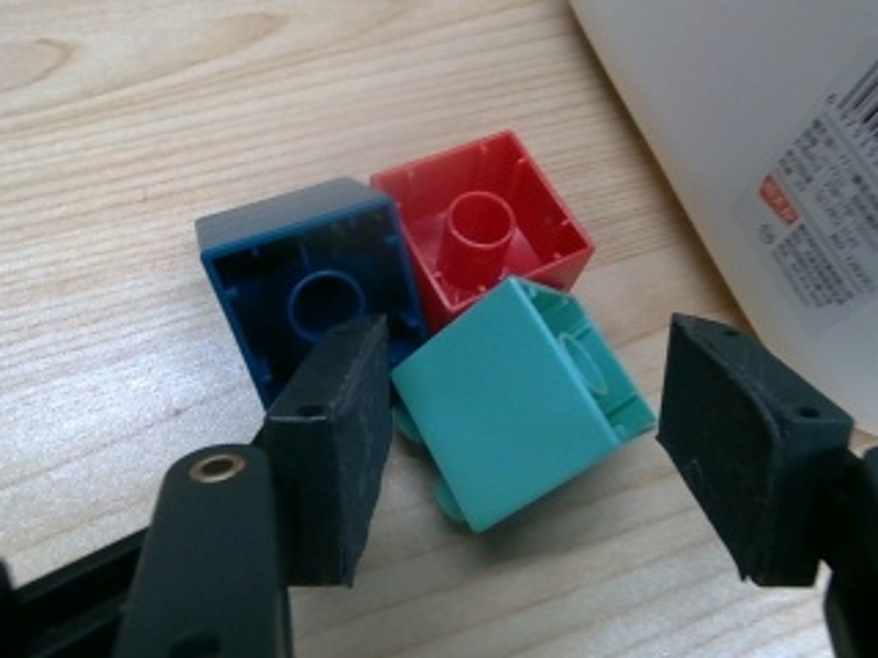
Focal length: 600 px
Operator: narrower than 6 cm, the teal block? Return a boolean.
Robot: true
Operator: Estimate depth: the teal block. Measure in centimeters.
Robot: ~9.2 cm
